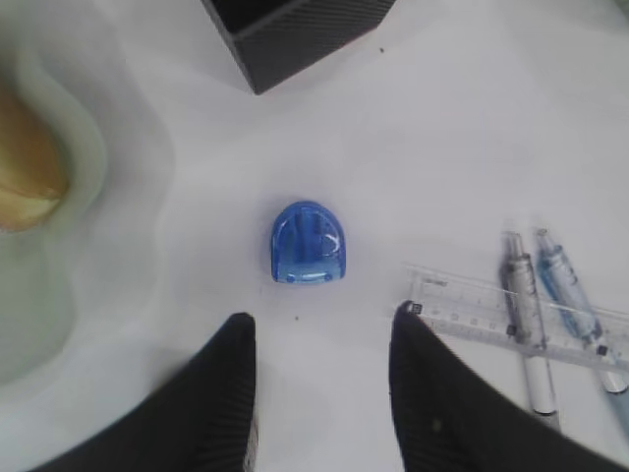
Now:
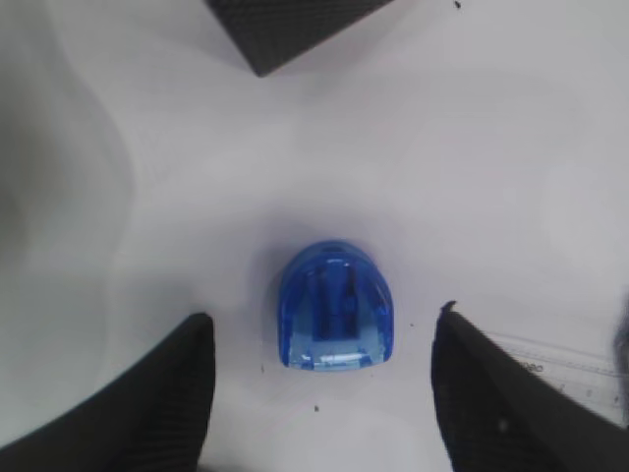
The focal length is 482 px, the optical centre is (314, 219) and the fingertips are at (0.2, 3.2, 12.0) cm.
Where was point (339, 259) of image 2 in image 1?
[309, 208]
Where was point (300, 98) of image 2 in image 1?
[282, 110]
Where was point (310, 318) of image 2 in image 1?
[291, 248]
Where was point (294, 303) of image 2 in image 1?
[280, 239]
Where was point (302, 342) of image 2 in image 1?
[286, 265]
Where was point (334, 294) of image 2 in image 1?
[306, 232]
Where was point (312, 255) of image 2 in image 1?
[291, 208]
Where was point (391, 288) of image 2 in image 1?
[344, 229]
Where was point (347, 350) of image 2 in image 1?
[316, 270]
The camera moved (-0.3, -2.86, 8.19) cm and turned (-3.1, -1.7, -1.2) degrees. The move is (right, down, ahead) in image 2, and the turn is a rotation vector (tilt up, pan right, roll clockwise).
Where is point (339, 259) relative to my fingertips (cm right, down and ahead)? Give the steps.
Match in image 1: (309, 208)
Lens distortion: small
With the camera's turn undone = (309, 208) rotated by (3.1, 1.7, 1.2) degrees = (324, 182)
Shift in y = 182 - 259 = -77 px
Pixels from centre = 182 - 219 = -37 px
Depth = (focal length × move down - pixels from centre × move ahead) / shift = (482 × (-2.86) - (-37) × 8.19) / (-77) = (-1378.52 - (-303.03)) / (-77) = -1075.49 / (-77) = 14.0 cm
Right of the camera = (x - centre x) × depth / focal length = (339 - 314) × 14.0 / 482 = 0.7 cm
Down from the camera = (y - centre y) × depth / focal length = (259 - 219) × 14.0 / 482 = 1.2 cm
From the fingertips = (right, down, depth) - fingertips = (0.7, 1.2, 14.0) - (0.2, 3.2, 12.0) = (0.5, -2.0, 2.0) cm
Between the fingers? no
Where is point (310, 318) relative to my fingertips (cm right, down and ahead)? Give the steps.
Match in image 1: (291, 248)
Lens distortion: small
With the camera's turn undone = (291, 248) rotated by (3.1, 1.7, 1.2) degrees = (305, 222)
Shift in y = 222 - 318 = -96 px
Pixels from centre = 222 - 219 = 3 px
Depth = (focal length × move down - pixels from centre × move ahead) / shift = (482 × (-2.86) - 3 × 8.19) / (-96) = (-1378.52 - 24.57) / (-96) = -1403.09 / (-96) = 14.6 cm
Right of the camera = (x - centre x) × depth / focal length = (310 - 314) × 14.6 / 482 = -0.1 cm
Down from the camera = (y - centre y) × depth / focal length = (318 - 219) × 14.6 / 482 = 3.0 cm
From the fingertips = (right, down, depth) - fingertips = (-0.1, 3.0, 14.6) - (0.2, 3.2, 12.0) = (-0.3, -0.2, 2.6) cm
Between the fingers? no
